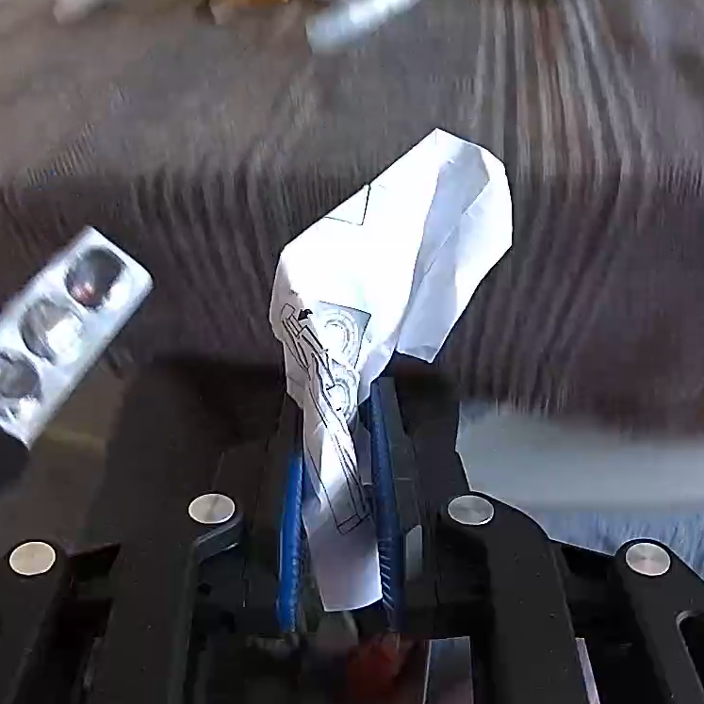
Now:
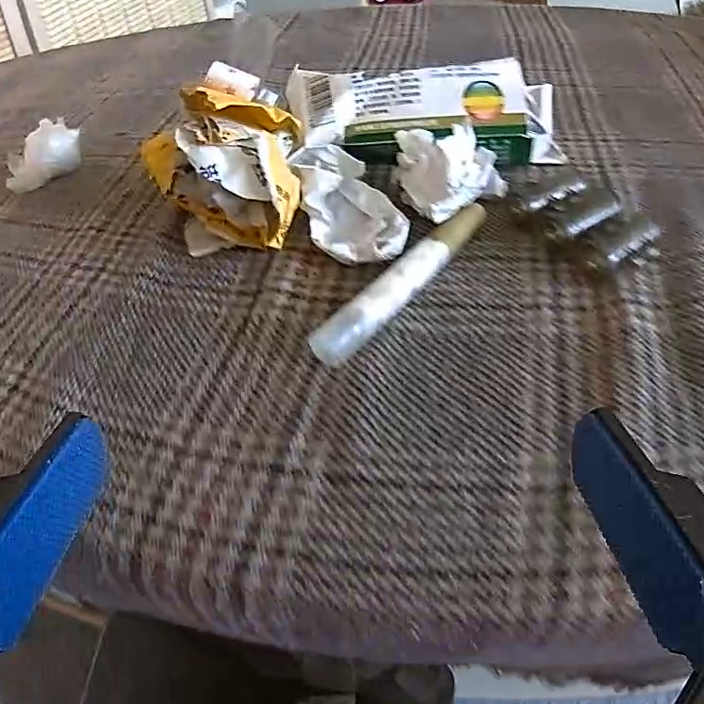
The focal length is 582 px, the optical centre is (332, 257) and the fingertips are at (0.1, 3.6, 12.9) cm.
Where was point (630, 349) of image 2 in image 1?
[568, 34]
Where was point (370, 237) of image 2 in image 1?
out of view
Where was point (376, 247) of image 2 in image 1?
out of view
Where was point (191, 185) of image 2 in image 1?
out of view
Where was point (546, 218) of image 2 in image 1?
out of view
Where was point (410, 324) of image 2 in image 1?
[388, 31]
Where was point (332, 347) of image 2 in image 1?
[324, 39]
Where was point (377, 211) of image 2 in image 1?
out of view
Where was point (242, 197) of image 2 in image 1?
out of view
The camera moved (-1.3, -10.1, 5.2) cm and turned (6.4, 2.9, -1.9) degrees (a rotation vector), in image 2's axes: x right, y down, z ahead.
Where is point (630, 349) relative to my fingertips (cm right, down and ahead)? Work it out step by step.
In image 1: (568, 34)
Lens distortion: too large to triangulate
Depth ≈ 18.6 cm
Right of the camera ≈ 10.6 cm
Down from the camera ≈ 3.3 cm
Offset = (right, down, depth) − fingertips = (10.6, 3.3, 18.6) − (0.1, 3.6, 12.9) = (10.5, -0.3, 5.7) cm
Would closing now pinch that exact spot? no
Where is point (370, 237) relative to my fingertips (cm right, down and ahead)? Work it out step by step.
In image 1: out of view, so can't triangulate
Depth ≈ 23.8 cm
Right of the camera = (x − centre x) × depth / focal length = (370 − 332) × 23.8 / 582 = 1.6 cm
Down from the camera = (y − centre y) × depth / focal length = (237 − 257) × 23.8 / 582 = -0.8 cm
Offset = (right, down, depth) − fingertips = (1.6, -0.8, 23.8) − (0.1, 3.6, 12.9) = (1.5, -4.4, 10.9) cm
Would closing now pinch that exact spot? no
